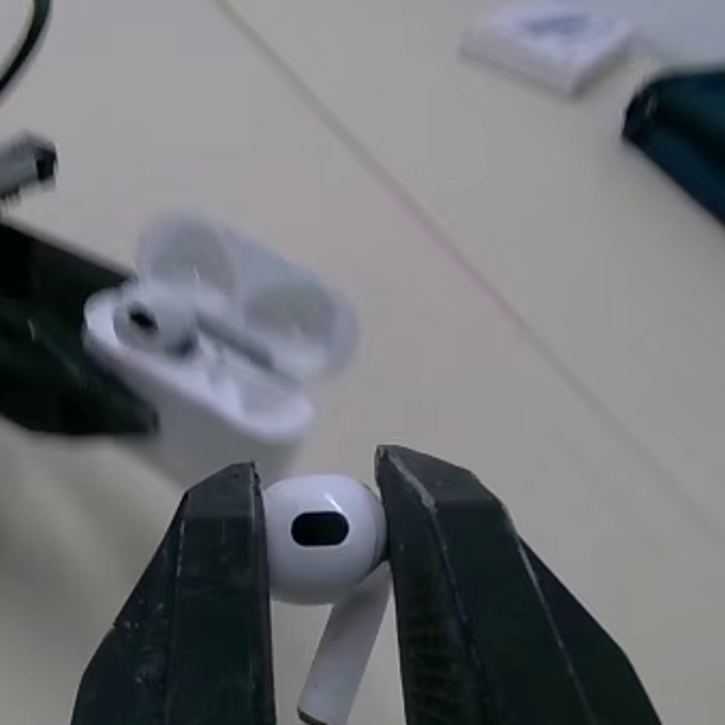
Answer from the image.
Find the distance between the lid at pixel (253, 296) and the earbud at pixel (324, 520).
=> 90 mm
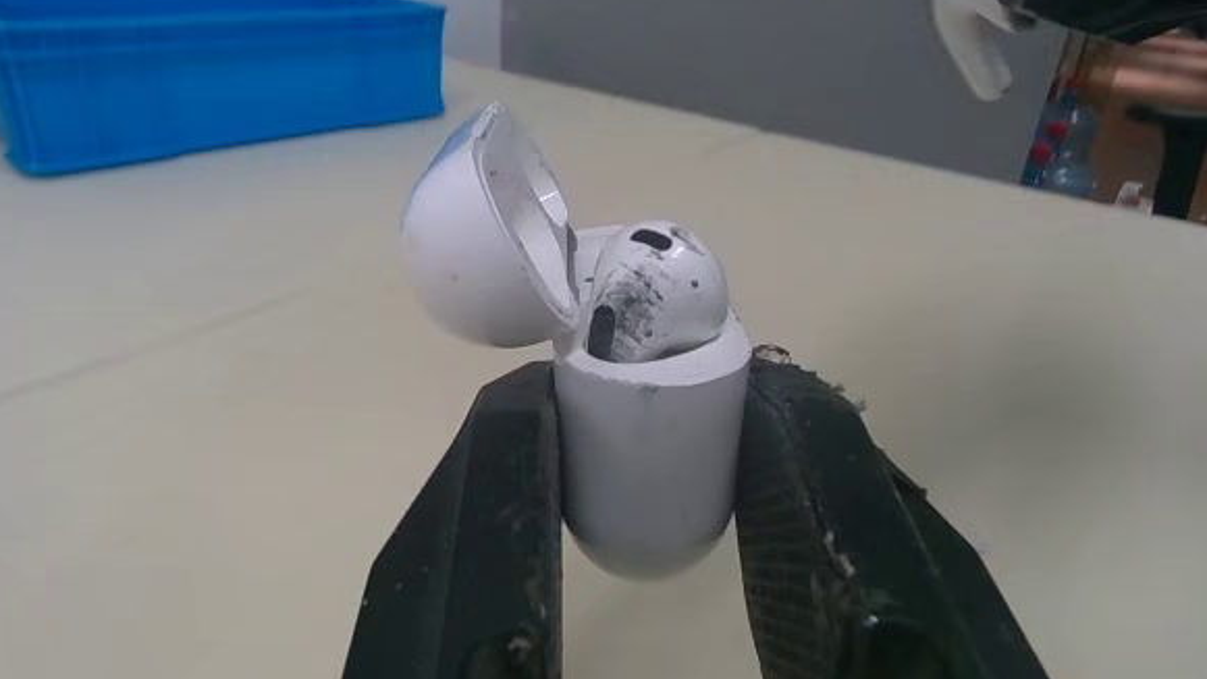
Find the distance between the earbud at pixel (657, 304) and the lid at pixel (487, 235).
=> 18 mm
